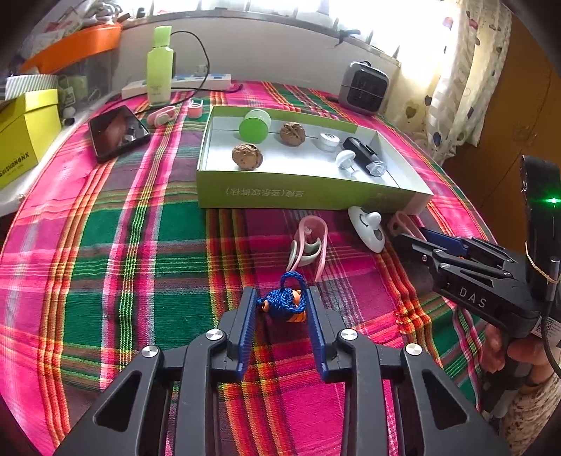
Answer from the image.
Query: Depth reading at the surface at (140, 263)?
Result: 12.4 centimeters
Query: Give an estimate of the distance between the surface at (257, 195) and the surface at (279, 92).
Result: 40.9 centimeters
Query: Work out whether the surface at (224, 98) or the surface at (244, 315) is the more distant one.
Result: the surface at (224, 98)
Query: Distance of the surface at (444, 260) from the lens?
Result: 11.7 centimeters
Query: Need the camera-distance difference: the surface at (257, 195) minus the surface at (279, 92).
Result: -26.5 centimeters
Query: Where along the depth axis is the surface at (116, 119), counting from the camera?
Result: 21.4 centimeters
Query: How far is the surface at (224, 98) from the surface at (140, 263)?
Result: 33.6 centimeters
